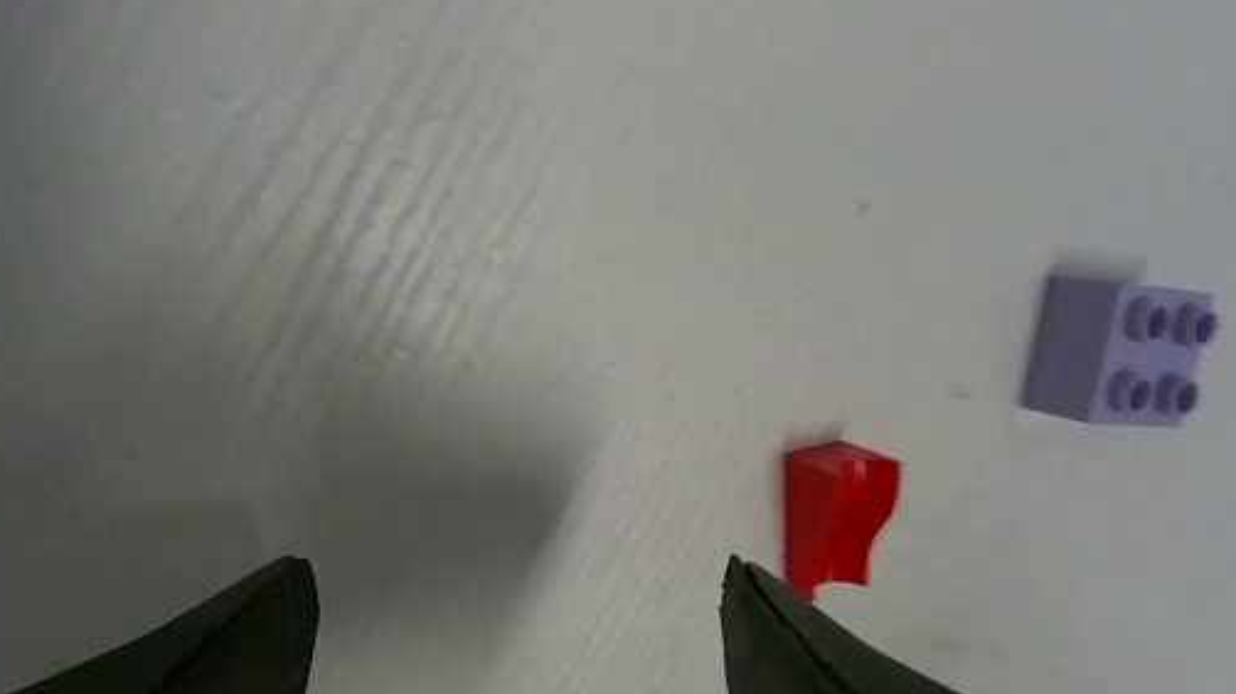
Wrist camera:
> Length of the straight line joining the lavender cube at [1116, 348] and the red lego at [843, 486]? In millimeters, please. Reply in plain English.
A string stretched from the lavender cube at [1116, 348] to the red lego at [843, 486] would measure 73 millimeters.
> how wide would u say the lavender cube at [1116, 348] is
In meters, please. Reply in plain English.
To fit around the lavender cube at [1116, 348], the fingers should spread 0.035 meters.
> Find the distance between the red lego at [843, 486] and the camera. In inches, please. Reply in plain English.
Looking through the camera, the red lego at [843, 486] is about 7.7 inches away.
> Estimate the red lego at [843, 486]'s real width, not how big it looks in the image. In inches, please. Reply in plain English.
The red lego at [843, 486] is approximately 0.8 inches in width.
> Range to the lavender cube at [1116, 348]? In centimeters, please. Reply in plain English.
Measured from the camera, the lavender cube at [1116, 348] is 21.0 centimeters away.
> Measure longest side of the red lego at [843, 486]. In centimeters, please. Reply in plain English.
Judging from the image, the red lego at [843, 486] is about 3.1 centimeters long.
